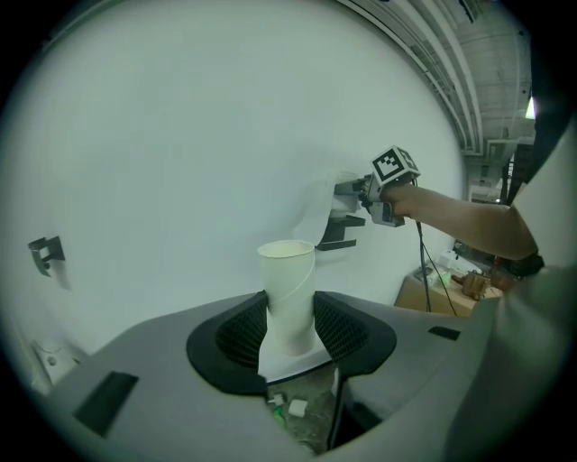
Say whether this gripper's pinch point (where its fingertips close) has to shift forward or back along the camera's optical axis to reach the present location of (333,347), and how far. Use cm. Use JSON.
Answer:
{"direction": "back", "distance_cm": 4.2}

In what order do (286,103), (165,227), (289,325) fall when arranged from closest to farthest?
(289,325), (165,227), (286,103)

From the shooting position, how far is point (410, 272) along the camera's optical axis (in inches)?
33.75

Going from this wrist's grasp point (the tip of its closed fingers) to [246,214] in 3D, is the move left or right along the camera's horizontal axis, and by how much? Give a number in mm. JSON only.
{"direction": "left", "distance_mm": 119}

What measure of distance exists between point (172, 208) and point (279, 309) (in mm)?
347

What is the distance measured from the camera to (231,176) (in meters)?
0.307

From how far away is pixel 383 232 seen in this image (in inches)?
22.47

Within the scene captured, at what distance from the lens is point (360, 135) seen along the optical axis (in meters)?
0.415

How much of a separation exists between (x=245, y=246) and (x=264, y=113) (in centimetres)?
36.6

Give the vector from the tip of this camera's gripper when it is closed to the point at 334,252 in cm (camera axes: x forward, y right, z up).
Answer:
(37.0, 15.7, -3.0)

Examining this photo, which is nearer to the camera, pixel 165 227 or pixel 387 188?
pixel 387 188

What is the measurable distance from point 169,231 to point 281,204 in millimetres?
302

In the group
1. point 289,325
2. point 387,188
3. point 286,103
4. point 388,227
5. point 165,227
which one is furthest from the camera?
point 388,227

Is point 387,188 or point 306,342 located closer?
point 306,342

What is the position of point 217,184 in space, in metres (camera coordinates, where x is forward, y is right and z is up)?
(0.299, -0.175, 0.109)

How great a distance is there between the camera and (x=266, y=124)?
0.305 metres

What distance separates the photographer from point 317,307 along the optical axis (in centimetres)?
9.1

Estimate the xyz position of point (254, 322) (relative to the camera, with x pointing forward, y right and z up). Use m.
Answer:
(0.076, -0.022, -0.059)

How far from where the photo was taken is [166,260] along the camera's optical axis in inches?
11.23

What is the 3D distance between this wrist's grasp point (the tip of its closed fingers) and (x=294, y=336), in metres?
0.039

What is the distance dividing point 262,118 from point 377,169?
1.009ft

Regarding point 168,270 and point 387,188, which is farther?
point 168,270

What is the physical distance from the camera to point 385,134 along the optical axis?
0.464 meters

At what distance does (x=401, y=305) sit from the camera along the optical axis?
0.813 m

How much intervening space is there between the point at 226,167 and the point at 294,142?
0.639ft

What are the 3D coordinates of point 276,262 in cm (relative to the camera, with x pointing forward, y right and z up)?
(8.7, -0.9, -2.1)

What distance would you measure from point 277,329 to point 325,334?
0.141ft
